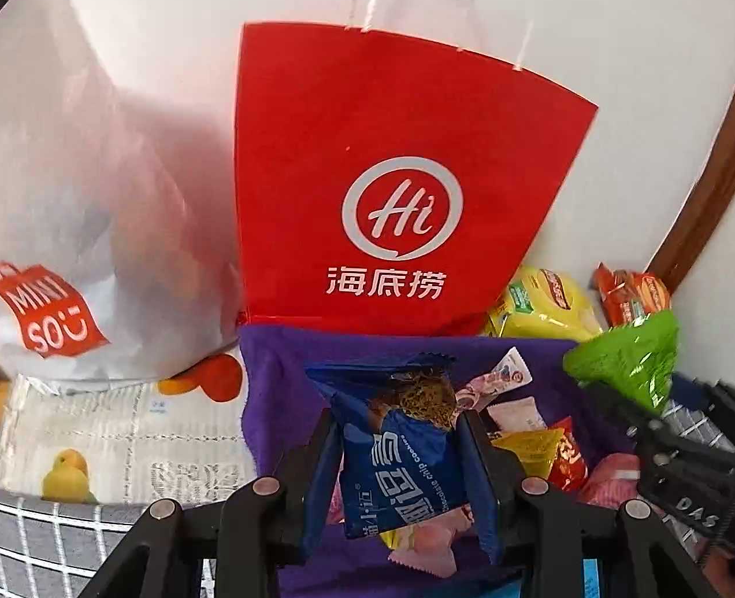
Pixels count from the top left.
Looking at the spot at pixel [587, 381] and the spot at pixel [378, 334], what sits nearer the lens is the spot at pixel [587, 381].
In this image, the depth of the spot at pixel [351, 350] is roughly 30.2 centimeters.
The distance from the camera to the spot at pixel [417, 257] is 27.0 centimeters.
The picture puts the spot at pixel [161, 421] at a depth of 25.0 centimeters.
